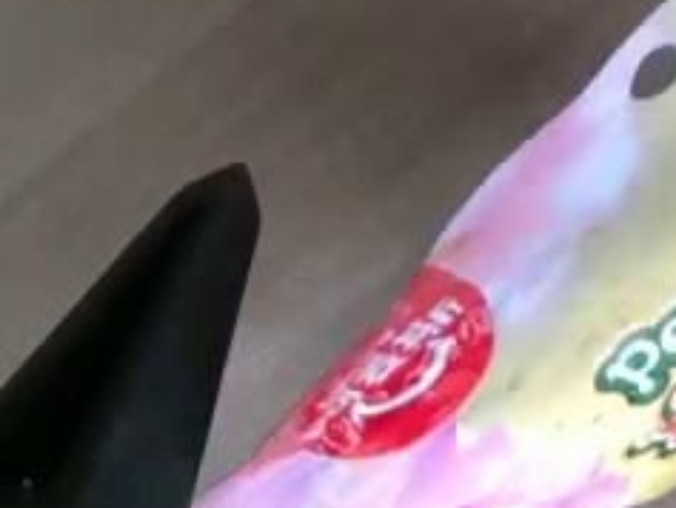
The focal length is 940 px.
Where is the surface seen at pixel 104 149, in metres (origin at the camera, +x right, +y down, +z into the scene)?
(-0.082, -0.038, 0.364)

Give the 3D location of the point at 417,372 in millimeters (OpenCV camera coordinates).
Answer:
(11, 16, 132)

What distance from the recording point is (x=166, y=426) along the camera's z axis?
99mm

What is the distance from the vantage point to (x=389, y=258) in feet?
1.08

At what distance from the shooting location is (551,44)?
0.32 meters

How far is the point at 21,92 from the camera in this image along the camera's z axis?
0.37 meters

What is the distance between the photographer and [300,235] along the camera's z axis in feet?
1.11

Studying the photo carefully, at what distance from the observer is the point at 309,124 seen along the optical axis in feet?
1.12

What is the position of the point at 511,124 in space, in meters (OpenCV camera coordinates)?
(0.060, -0.045, 0.318)

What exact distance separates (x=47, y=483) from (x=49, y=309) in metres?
0.30

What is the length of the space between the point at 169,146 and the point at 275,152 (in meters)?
0.04

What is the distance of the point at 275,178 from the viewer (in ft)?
1.13

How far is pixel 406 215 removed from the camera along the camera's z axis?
329mm

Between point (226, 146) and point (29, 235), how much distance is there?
0.264 ft

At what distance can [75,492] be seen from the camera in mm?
80
